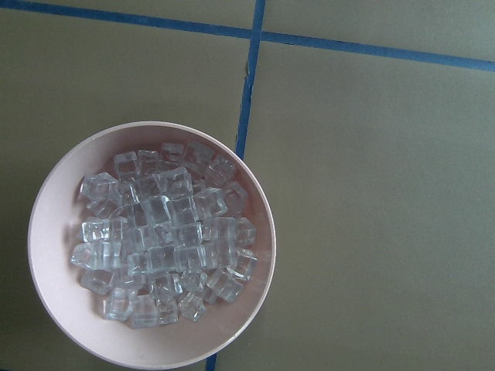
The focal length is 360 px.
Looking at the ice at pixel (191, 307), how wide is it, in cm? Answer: 2.5 cm
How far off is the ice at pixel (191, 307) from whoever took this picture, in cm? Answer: 34.8 cm
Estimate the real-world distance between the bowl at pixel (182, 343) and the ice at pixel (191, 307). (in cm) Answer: 3.5 cm
